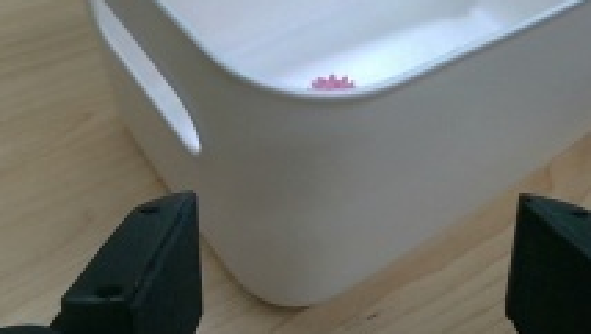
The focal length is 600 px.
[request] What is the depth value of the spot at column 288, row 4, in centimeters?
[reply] 36.6 centimeters
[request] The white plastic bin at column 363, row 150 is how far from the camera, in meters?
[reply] 0.172 meters
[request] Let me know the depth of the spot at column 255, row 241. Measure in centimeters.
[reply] 21.6 centimeters
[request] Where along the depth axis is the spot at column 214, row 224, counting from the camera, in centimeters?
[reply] 24.0 centimeters
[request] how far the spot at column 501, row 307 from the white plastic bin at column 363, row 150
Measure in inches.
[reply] 5.9 inches
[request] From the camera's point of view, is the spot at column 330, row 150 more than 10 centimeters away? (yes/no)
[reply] yes
